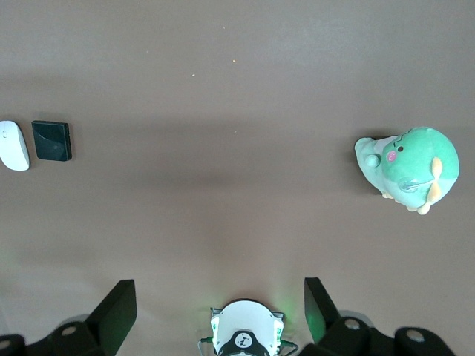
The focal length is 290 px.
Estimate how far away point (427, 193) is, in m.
0.415
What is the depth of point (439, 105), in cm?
54.0
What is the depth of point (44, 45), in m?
0.564
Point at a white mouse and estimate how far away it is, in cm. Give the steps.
Position in the image: (13, 153)
Edges: (14, 123), (14, 170)
Apparent span = 170 - 123 = 47 px
True span ~ 10.8 cm
Distance = focal length * true span / apparent span = 290 * 10.8 / 47 = 66.6 cm
